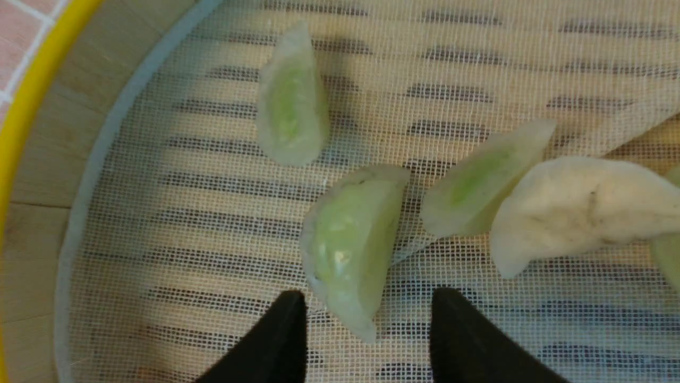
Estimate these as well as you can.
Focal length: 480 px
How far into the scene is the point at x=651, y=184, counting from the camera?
13.1 centimeters
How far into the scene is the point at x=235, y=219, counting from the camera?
17.0 centimeters
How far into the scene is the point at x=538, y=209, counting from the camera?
14.2 centimeters
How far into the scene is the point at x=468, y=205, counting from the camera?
14.8 centimeters
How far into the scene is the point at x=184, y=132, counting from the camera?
17.3 centimeters
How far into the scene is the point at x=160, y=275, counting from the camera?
17.0 centimeters
